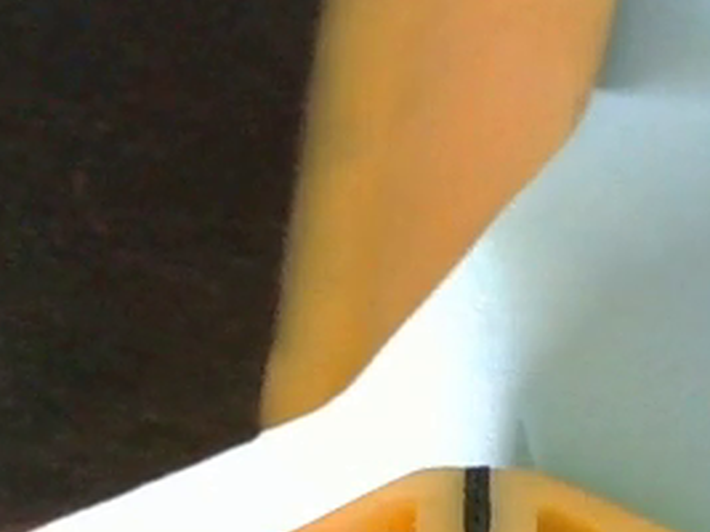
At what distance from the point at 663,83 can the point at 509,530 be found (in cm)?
3.7

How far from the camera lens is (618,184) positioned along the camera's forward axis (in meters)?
0.086

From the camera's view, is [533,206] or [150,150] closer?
[150,150]

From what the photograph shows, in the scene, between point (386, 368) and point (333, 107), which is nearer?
point (333, 107)

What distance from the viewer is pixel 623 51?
0.082m

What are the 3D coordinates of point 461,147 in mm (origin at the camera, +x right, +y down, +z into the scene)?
(6, -7, 60)

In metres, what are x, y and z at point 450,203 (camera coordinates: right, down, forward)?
(0.006, -0.004, 0.063)

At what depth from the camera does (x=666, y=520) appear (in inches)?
3.68

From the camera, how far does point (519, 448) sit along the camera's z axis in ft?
0.326

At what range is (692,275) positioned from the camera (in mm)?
85

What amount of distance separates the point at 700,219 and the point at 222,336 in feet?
0.150

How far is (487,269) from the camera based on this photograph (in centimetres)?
9.5

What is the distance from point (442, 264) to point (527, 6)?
0.056ft

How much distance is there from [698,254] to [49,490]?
0.053 metres

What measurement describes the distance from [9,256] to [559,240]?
0.054 meters

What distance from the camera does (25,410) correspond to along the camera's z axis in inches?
2.08

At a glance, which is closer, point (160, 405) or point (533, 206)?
point (160, 405)

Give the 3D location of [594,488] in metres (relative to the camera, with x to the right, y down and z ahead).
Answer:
(0.022, 0.020, 0.096)

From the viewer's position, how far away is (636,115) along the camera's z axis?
8.3 cm

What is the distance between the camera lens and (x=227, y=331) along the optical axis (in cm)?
5.5
